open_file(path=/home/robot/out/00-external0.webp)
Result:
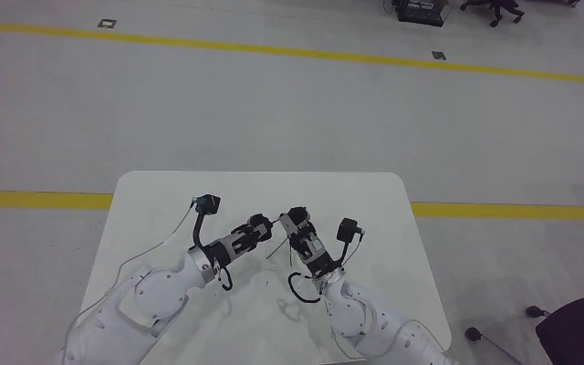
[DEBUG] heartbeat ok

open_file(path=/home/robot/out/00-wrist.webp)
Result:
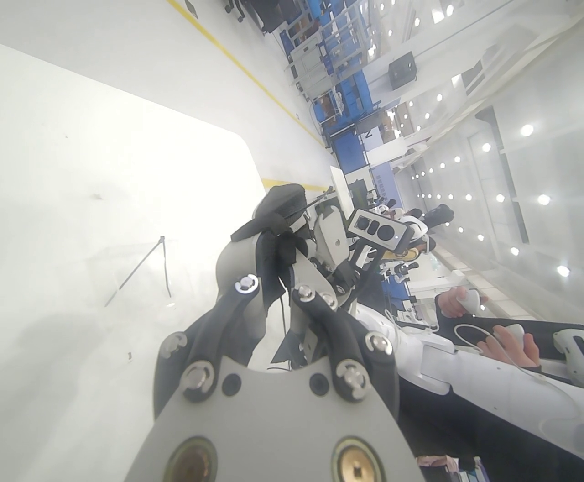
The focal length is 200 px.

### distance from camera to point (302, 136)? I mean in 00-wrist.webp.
Approximately 4.090 m.

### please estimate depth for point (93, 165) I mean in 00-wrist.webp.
Approximately 0.279 m.

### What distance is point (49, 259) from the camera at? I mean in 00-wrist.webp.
Approximately 0.217 m.

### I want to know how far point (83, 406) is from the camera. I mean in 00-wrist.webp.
Approximately 0.208 m.

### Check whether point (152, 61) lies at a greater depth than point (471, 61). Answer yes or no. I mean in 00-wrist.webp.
No.

